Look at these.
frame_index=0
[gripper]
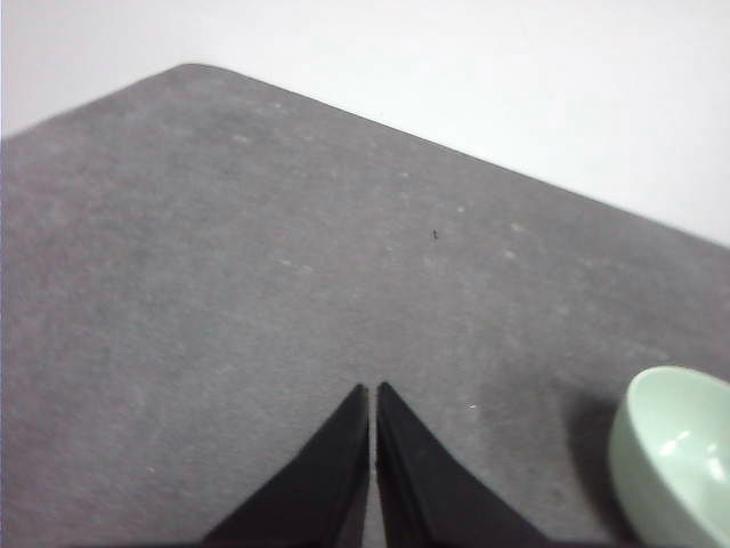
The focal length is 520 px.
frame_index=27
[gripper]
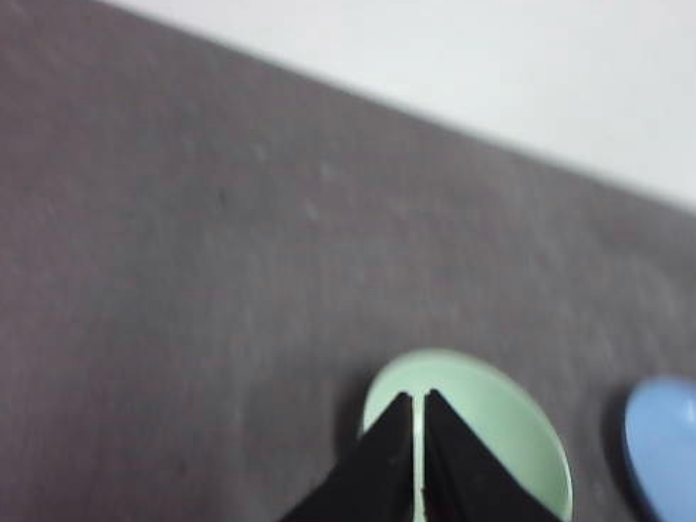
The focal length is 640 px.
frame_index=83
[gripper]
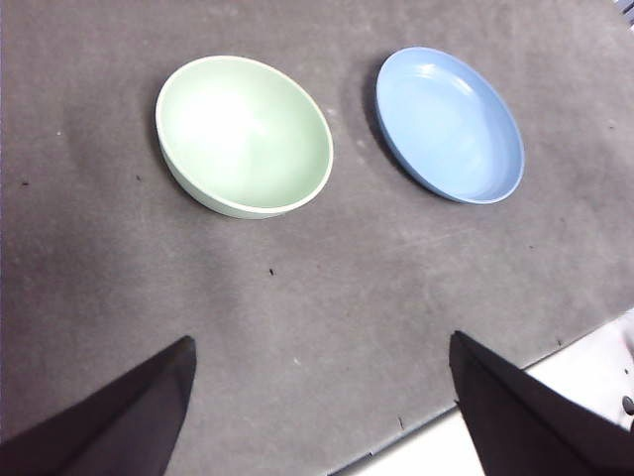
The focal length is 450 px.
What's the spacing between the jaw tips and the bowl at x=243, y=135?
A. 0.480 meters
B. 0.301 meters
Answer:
B
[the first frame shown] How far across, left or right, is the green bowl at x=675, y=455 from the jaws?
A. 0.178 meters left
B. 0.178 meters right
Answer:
B
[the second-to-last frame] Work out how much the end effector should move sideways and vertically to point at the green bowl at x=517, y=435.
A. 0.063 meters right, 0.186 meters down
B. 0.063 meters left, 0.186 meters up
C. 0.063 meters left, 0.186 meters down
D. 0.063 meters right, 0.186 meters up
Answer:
A
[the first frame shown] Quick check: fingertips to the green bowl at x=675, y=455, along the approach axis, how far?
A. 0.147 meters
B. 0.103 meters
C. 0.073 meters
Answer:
A
